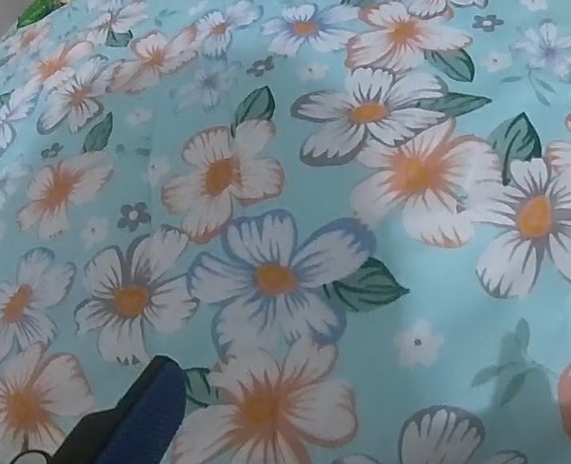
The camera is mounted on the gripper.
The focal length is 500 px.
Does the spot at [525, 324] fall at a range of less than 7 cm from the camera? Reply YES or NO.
NO
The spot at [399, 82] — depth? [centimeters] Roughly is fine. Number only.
24
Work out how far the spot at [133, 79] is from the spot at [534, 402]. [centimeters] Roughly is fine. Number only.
30
